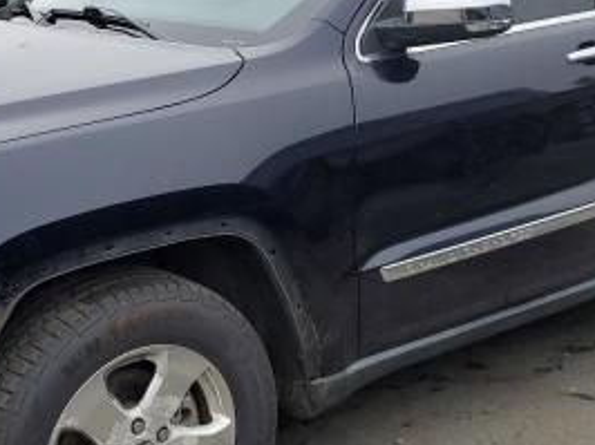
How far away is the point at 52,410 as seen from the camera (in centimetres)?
260

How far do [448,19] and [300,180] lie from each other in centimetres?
59

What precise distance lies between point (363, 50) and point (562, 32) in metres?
0.81

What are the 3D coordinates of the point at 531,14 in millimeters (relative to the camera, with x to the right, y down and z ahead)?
(717, -639, 3643)

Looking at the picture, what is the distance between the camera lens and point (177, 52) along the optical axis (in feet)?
10.1

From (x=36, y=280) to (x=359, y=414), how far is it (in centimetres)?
173

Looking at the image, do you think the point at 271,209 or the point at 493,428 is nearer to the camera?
the point at 271,209

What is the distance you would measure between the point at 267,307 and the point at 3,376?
789 millimetres

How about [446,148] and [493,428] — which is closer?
[446,148]

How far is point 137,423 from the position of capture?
2.79m

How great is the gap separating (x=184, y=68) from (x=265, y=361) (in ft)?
2.53

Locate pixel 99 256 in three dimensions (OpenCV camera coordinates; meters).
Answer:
(-0.45, 0.08, 2.67)

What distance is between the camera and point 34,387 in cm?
257

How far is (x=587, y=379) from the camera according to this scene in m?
4.32

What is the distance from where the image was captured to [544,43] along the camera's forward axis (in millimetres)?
3592

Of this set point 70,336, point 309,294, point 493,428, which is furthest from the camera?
point 493,428

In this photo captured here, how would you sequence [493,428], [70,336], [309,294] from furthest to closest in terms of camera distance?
[493,428] → [309,294] → [70,336]

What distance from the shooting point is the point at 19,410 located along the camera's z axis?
2.56m

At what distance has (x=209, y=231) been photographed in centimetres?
284

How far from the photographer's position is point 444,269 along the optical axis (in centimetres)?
339

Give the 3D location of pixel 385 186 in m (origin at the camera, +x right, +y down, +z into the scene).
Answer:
(0.24, -0.10, 3.18)

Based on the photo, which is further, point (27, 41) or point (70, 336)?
point (27, 41)

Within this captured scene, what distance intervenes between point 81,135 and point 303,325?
2.69 feet
